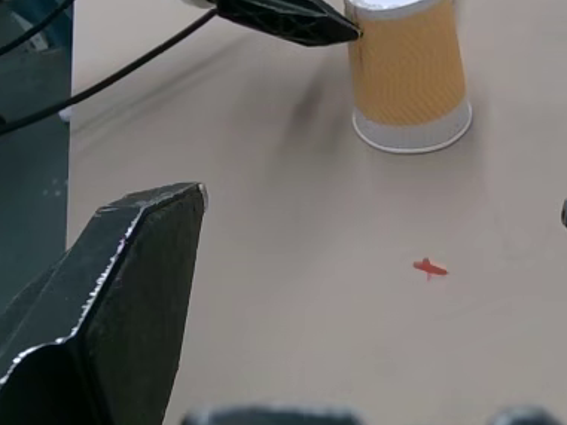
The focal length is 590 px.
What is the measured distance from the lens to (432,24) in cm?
28.4

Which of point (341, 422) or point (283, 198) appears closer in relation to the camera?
point (341, 422)

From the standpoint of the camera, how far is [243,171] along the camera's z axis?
35.2 centimetres

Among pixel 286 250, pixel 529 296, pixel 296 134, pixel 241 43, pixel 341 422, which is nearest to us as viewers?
pixel 341 422

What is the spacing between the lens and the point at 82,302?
0.06 meters

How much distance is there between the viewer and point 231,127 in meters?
0.38

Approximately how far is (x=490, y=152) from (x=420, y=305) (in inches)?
4.16

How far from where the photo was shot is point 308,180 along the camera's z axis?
1.093 feet

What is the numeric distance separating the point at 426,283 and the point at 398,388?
5.2cm

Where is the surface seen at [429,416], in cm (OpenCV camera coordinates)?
(5.5, 7.7, 22.3)

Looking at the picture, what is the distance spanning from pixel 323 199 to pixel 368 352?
0.320 feet

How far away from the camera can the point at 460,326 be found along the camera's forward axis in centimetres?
24.6

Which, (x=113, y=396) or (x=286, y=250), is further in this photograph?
(x=286, y=250)

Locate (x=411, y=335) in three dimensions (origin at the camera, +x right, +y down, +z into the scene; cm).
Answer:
(5.4, 5.2, 24.9)

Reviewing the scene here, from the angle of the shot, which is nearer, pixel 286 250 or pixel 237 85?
pixel 286 250

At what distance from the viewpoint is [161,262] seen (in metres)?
0.08

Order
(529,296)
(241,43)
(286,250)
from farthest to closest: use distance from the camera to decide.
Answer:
(241,43)
(286,250)
(529,296)

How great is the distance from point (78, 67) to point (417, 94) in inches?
11.98

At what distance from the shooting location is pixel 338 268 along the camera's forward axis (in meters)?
0.28

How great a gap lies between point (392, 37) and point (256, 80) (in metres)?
0.15

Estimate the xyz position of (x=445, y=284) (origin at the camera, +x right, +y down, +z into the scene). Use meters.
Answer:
(0.073, 0.032, 0.262)

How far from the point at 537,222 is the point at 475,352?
77mm

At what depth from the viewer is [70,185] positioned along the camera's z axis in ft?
1.25
